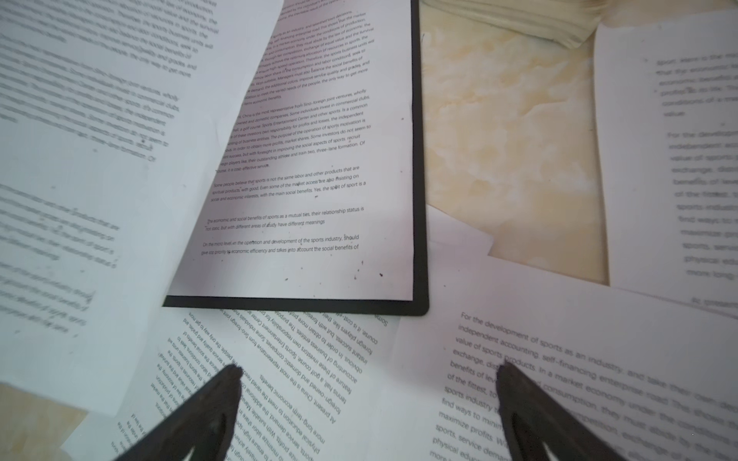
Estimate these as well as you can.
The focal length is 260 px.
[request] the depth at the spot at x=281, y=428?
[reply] approximately 16.6 cm
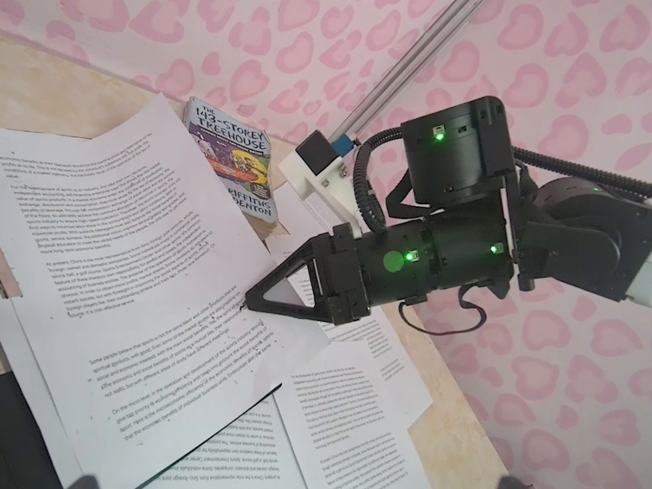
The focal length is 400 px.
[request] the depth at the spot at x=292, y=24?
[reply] approximately 64.5 cm
